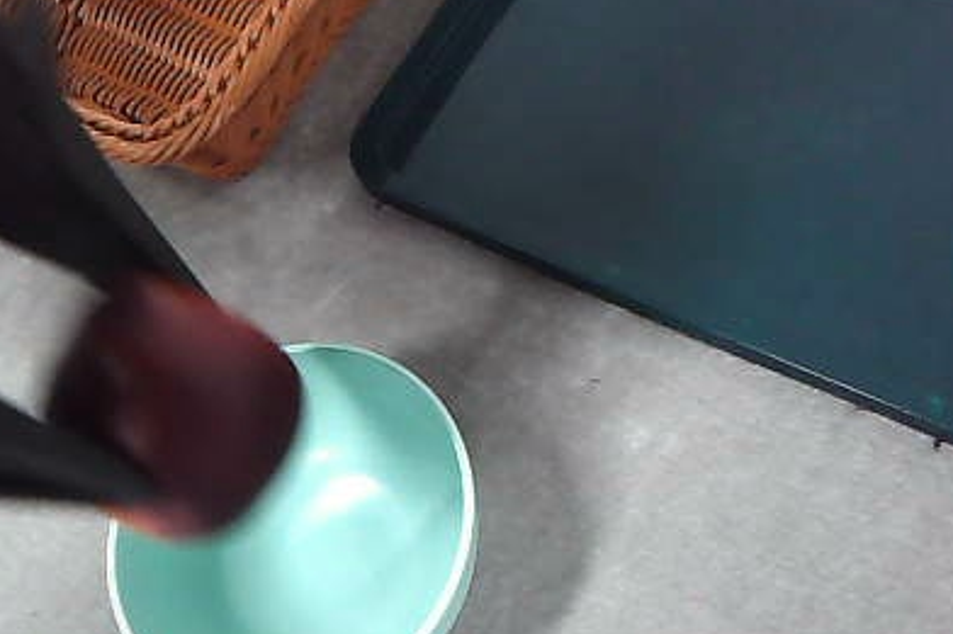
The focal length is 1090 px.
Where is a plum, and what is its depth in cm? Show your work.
Position in the image: (185, 406)
Endpoints: (73, 354), (273, 474)
Size in the image = √((273 - 73)² + (474 - 354)²) = 233 px
Physical size ≈ 5.3 cm
Depth = focal length × physical size / size in the image = 1090 × 5.3 / 233 = 24.8 cm
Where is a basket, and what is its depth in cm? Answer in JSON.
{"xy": [205, 23], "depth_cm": 49.9}
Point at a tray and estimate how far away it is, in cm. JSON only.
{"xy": [745, 129], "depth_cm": 38.6}
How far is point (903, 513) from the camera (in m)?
0.322
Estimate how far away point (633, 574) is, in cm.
34.3
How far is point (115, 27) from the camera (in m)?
0.522
